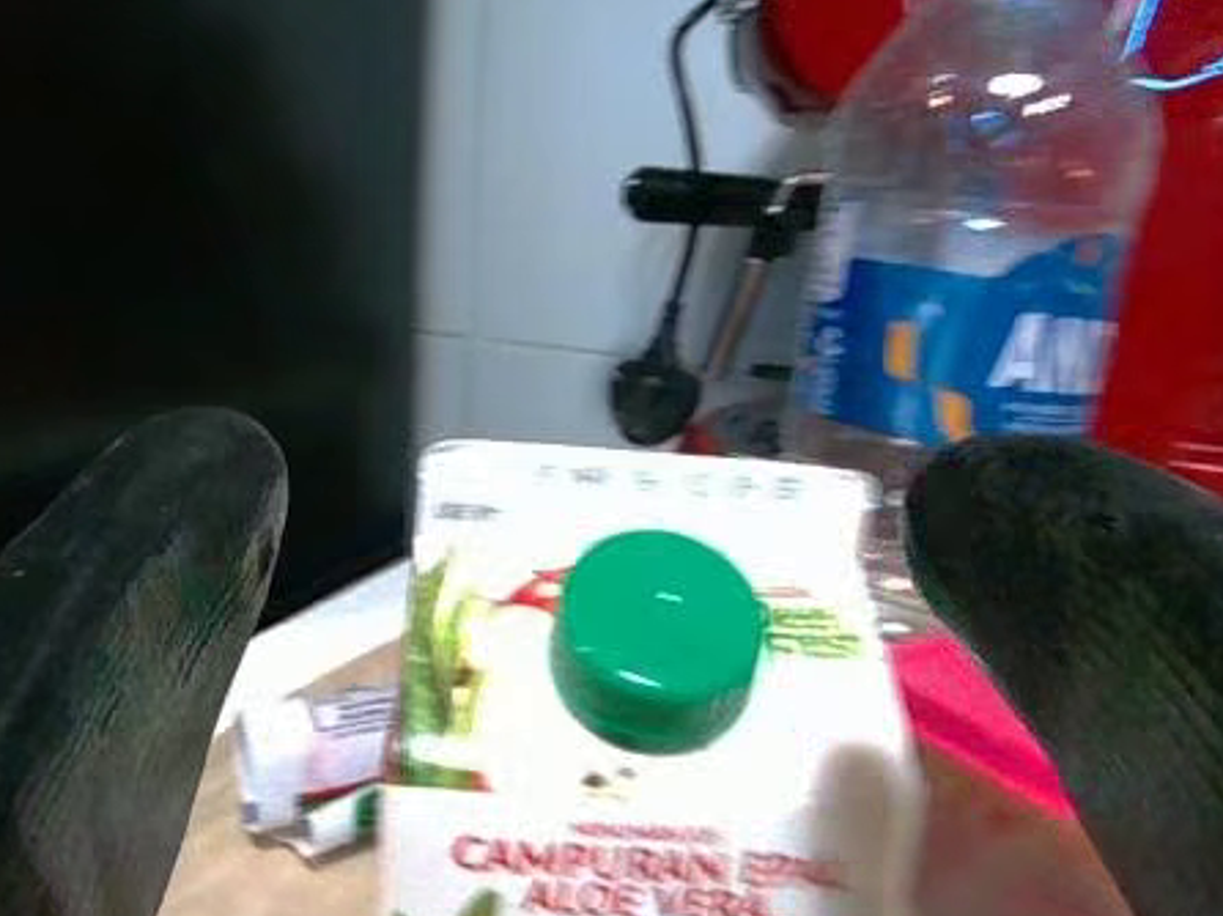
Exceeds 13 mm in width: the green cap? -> Yes.
